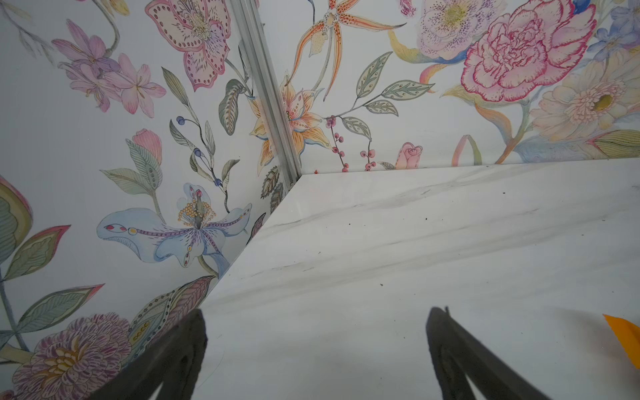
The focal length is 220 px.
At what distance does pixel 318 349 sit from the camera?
0.690ft

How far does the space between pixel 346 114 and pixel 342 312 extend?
1.226 ft

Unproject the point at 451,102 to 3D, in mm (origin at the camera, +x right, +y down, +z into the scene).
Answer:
(246, -158, 411)

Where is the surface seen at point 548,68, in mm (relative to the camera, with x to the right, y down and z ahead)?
(362, -183, 349)

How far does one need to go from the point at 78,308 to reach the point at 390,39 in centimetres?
54.9

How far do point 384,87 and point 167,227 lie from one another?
43.3 cm

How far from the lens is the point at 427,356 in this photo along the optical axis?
0.186 meters

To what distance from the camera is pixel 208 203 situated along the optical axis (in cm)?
37.4

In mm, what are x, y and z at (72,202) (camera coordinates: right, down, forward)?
(-247, 7, 226)

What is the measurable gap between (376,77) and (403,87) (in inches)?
2.13

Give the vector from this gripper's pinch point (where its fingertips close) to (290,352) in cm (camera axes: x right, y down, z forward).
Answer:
(-2.4, 8.9, 12.0)

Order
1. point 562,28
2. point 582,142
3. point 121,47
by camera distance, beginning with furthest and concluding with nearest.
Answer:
point 582,142, point 562,28, point 121,47

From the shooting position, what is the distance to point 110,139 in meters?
0.255

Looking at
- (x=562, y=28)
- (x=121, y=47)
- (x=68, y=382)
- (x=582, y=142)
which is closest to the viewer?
(x=68, y=382)

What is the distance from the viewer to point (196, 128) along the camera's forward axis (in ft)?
1.161

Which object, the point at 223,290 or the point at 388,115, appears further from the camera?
the point at 388,115

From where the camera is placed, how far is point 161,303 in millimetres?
303

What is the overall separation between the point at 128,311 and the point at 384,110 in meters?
0.500

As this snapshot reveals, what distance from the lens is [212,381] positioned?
208 millimetres

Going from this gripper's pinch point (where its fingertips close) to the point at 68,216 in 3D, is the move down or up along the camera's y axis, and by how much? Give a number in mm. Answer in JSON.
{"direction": "up", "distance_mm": 31}

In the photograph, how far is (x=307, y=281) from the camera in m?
0.279

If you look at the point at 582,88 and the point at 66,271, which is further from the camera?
the point at 582,88

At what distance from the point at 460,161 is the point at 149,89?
0.533 meters

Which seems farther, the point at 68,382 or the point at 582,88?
the point at 582,88

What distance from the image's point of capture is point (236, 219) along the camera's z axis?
42.8 cm

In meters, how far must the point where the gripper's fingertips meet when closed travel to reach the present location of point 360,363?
0.136

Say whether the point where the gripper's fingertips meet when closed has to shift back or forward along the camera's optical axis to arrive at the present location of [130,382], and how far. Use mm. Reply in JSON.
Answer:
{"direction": "back", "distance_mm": 34}
